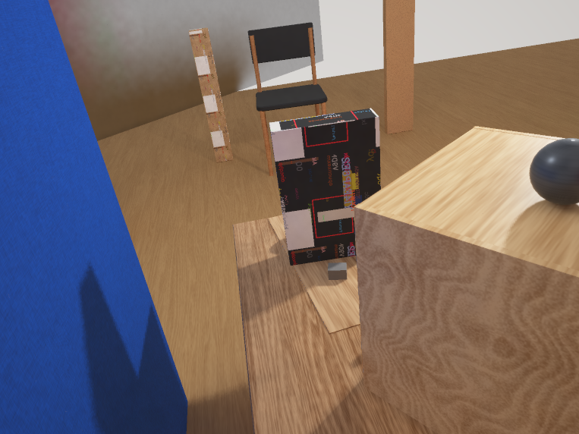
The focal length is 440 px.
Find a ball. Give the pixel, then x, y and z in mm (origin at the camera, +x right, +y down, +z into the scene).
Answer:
(566,171), at (262, -43, 415)

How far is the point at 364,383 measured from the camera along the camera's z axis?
2.104 ft

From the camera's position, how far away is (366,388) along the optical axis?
25.28 inches

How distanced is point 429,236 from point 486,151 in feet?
0.732

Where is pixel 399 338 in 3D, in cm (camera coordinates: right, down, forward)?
(13.6, 15.0, 54.3)

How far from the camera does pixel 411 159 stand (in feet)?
9.396

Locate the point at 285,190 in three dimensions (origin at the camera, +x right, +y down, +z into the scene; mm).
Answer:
(-7, -50, 851)

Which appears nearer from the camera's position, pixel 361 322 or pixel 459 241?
pixel 459 241

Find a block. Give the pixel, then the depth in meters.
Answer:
[337,271], 0.865 meters

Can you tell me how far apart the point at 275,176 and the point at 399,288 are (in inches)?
95.32

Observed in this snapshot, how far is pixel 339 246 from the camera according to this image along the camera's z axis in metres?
0.924

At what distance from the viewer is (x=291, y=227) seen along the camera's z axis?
0.891m

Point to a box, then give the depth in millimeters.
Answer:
(325, 180), 848 millimeters

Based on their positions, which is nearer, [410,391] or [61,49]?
[410,391]

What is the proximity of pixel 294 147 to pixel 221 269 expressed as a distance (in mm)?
1316

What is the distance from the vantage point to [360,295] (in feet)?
1.840

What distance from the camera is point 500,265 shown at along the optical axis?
0.399 m

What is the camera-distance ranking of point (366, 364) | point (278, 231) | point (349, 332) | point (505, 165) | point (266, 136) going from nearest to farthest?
point (505, 165) < point (366, 364) < point (349, 332) < point (278, 231) < point (266, 136)

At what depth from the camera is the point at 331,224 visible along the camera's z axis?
0.896 m

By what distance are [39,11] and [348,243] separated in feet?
2.367
